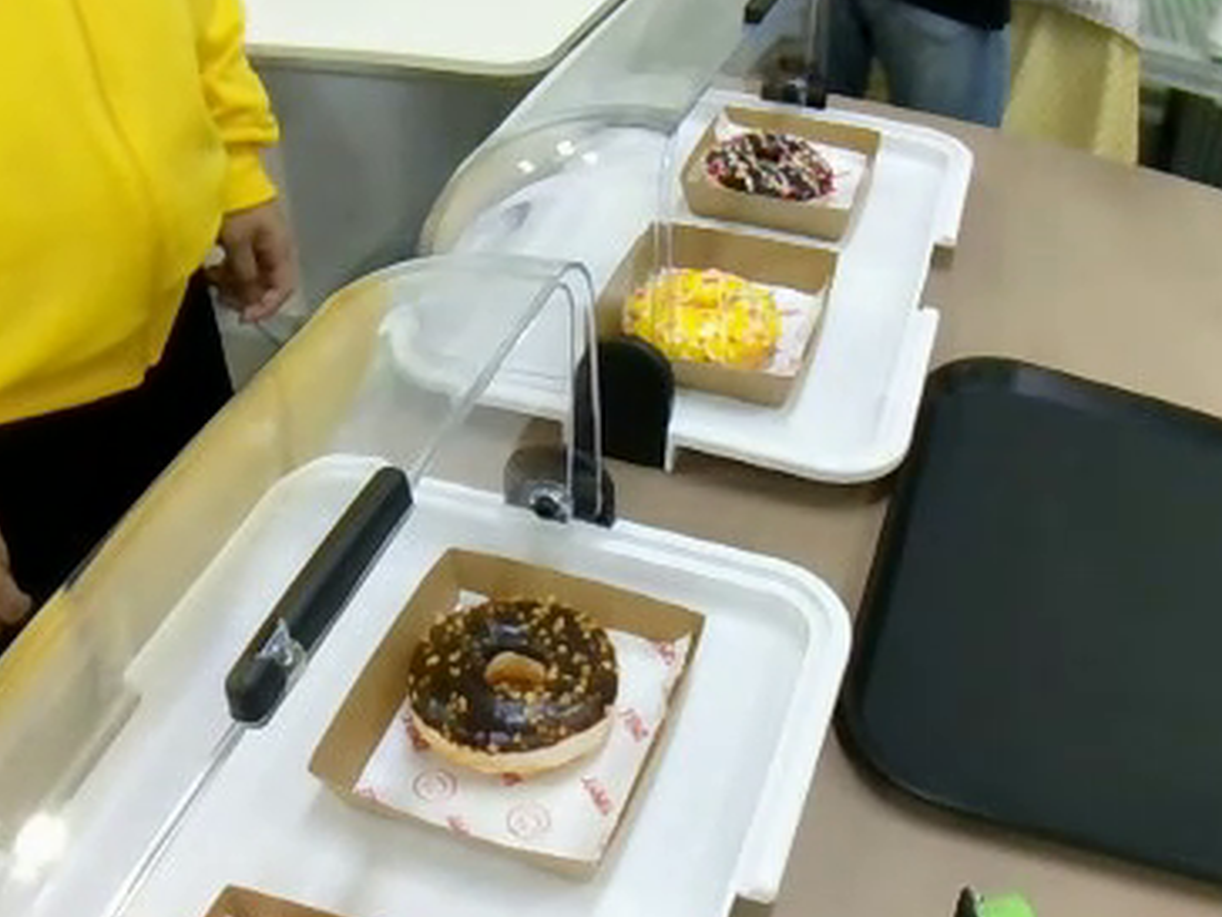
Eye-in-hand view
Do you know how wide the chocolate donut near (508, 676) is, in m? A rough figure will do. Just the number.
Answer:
0.09
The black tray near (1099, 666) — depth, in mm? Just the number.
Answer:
559
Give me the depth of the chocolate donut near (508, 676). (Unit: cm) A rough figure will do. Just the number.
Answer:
53
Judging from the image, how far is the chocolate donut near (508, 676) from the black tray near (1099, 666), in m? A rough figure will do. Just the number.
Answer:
0.29
